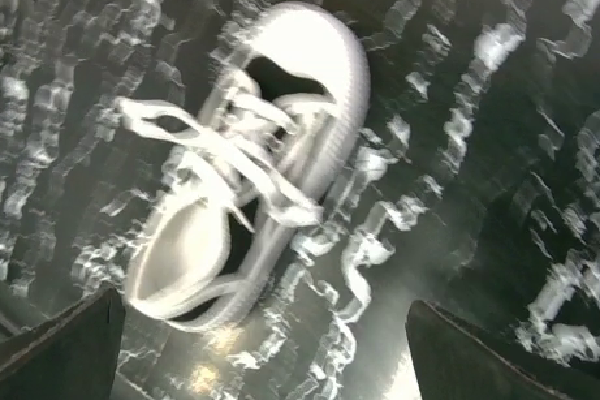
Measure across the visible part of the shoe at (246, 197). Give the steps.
Actual size ≈ 21.0 cm
Opposite edges: (240, 45), (251, 307)
Size in pixels = √((251 - 240)² + (307 - 45)²) = 262 px
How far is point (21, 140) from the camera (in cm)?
50.5
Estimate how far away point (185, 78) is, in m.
0.431
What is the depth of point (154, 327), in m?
0.434
